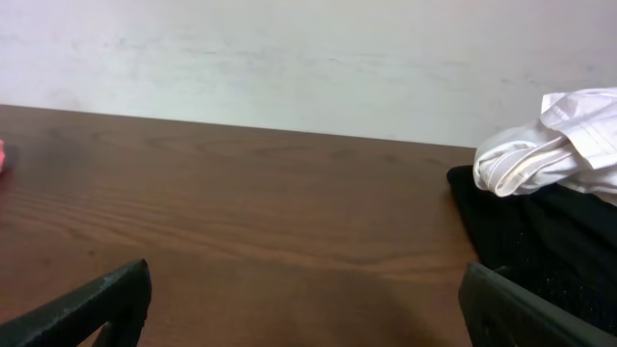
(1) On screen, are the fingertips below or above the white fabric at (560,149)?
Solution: below
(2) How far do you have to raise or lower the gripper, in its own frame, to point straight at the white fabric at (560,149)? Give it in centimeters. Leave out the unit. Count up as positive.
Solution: -2.4
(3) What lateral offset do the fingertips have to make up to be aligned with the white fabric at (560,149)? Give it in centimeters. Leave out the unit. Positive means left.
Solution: -22.2
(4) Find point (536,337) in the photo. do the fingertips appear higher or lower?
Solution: higher
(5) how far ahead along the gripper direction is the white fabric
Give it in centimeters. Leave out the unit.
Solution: 18.5
